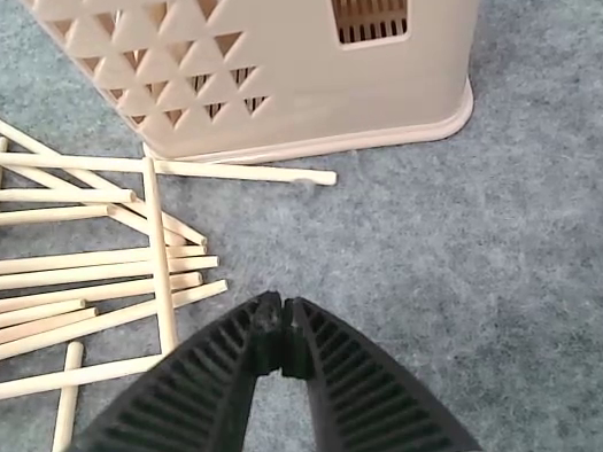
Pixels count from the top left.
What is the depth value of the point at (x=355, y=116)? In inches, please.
Roughly 8 in.
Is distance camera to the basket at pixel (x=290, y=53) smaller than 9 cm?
No.
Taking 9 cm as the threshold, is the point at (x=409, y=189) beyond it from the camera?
Yes.
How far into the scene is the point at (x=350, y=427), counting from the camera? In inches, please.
Roughly 3 in.
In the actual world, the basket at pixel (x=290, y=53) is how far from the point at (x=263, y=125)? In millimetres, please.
Roughly 40 mm.
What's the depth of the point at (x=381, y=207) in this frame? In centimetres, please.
Roughly 20 cm.
